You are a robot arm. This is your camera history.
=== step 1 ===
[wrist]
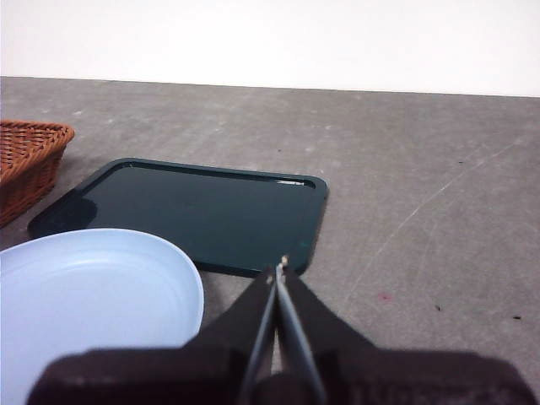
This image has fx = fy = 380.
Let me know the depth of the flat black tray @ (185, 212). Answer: Close to 38.0 cm.
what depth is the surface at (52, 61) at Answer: Maybe 83.8 cm.
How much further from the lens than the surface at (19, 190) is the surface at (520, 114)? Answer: It's 23.4 cm deeper.
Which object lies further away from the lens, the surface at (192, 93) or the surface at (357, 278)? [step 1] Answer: The surface at (192, 93), by depth.
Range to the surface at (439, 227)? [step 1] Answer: That's 35.6 cm.
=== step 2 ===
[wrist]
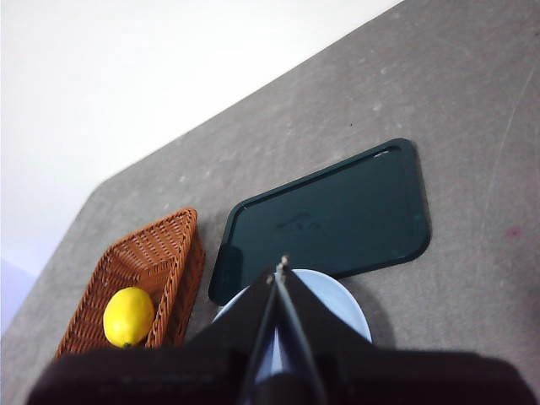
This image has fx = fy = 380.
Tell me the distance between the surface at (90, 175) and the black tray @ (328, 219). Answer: My estimate is 86.6 cm.
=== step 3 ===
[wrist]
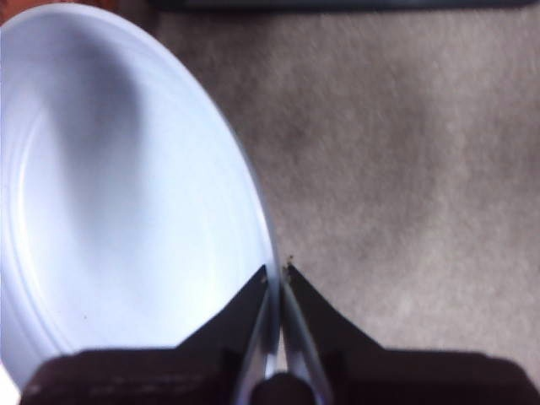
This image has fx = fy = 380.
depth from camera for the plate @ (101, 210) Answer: Maybe 18.5 cm.
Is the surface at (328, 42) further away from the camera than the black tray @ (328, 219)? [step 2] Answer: Yes.
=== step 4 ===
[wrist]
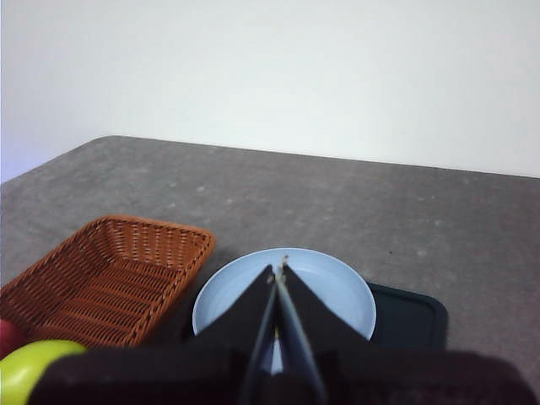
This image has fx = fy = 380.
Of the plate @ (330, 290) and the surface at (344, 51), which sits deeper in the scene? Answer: The surface at (344, 51).
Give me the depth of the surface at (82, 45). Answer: It's roughly 91.5 cm from the lens.
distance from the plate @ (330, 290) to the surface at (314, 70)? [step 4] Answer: roughly 45.9 cm
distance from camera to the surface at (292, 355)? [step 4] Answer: It's about 9.8 cm away.
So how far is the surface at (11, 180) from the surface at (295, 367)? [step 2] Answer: Approximately 126.5 cm.
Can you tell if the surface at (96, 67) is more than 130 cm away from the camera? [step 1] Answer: No.
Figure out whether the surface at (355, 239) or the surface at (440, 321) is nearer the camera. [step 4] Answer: Pretty sure it's the surface at (440, 321).
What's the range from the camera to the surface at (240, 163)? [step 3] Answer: Depth: 11.5 cm.
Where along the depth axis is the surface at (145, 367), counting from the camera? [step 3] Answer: About 5.4 cm.
